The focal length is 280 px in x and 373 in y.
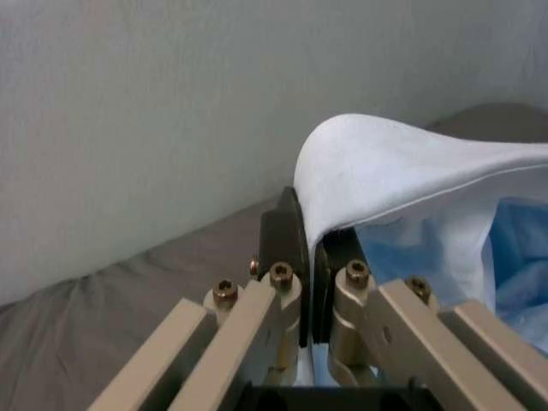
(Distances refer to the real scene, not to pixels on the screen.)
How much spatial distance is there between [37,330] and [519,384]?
0.609 meters

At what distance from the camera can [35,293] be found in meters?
0.526

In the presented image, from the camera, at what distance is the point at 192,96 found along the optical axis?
447 millimetres

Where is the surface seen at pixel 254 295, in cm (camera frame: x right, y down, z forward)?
(-0.5, 2.0, 8.2)

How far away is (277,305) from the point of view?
85 mm

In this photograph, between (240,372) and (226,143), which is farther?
(226,143)

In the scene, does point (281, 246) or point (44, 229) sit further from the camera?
point (44, 229)

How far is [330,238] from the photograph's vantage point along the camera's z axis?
0.362 feet

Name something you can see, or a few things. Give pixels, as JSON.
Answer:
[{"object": "pale fabric", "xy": [385, 162]}]

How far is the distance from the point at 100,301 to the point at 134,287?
0.188ft

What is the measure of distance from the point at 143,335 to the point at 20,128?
28.7 centimetres

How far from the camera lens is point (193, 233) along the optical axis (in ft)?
1.843

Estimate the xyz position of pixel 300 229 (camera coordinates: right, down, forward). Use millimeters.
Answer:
(12, 7, 118)

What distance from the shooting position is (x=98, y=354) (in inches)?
16.07

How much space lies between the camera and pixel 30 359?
1.387 ft

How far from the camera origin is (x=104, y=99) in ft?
1.355

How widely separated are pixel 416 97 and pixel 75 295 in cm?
71.8

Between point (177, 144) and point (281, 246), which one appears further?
point (177, 144)
